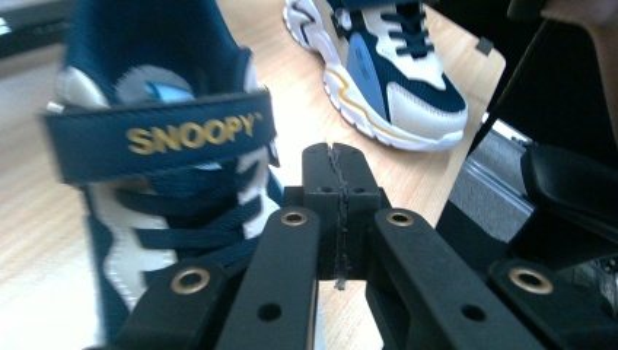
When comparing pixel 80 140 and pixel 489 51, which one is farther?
pixel 489 51

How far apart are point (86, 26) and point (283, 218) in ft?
0.387

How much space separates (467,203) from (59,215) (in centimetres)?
122.6

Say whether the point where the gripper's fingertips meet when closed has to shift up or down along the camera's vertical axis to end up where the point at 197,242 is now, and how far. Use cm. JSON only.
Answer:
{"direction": "down", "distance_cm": 2.7}

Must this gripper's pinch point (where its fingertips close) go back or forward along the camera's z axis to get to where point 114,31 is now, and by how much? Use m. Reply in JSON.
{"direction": "forward", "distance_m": 0.024}

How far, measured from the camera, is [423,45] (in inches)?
9.71

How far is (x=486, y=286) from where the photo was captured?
0.055m

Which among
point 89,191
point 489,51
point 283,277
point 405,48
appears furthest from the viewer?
point 489,51

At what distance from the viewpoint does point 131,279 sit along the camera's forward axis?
101mm

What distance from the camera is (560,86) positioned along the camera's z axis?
3.857 ft

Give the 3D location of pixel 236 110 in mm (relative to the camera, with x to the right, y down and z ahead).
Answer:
(-24, -21, 104)

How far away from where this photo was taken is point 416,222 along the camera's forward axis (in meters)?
0.074

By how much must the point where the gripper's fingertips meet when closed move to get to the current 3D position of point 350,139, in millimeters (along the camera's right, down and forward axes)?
(29, -24, 145)

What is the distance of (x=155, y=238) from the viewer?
102 mm

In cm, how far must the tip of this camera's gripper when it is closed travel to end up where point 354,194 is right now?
2.9

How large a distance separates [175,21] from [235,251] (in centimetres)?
10.7

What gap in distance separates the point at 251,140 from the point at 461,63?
374 millimetres

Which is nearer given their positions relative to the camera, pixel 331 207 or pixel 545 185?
pixel 331 207

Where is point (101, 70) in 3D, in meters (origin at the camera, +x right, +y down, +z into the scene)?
(-0.080, -0.040, 0.121)

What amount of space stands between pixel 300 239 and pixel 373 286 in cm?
2.6

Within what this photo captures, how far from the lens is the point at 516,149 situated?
147.5 centimetres

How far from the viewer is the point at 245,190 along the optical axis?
0.392 feet

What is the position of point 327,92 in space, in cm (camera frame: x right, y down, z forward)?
(1.6, -7.2, 27.6)

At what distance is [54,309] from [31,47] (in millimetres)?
173

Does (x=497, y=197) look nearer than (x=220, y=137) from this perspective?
No

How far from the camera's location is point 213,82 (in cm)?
14.3

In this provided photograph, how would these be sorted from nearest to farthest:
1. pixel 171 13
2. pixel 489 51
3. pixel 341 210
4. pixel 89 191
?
pixel 341 210
pixel 89 191
pixel 171 13
pixel 489 51
